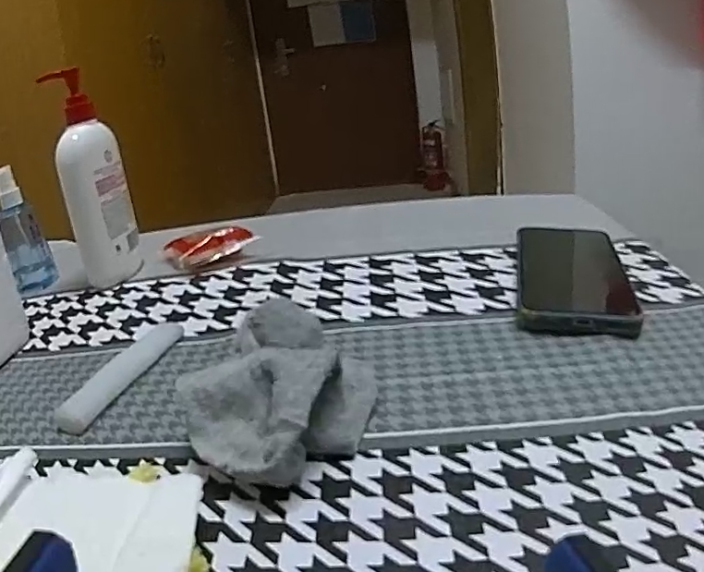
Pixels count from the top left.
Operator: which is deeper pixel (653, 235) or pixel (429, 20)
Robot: pixel (429, 20)
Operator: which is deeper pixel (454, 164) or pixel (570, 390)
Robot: pixel (454, 164)
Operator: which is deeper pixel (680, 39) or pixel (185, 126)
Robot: pixel (185, 126)
